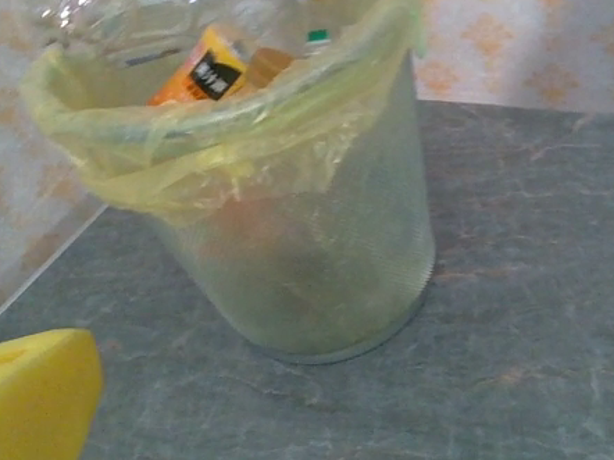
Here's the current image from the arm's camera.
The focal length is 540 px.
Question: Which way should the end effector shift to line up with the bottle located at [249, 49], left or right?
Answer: left

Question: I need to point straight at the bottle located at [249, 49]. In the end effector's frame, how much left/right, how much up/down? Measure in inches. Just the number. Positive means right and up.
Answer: -3.3, -1.1

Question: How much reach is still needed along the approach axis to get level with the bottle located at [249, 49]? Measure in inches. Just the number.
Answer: 11.8

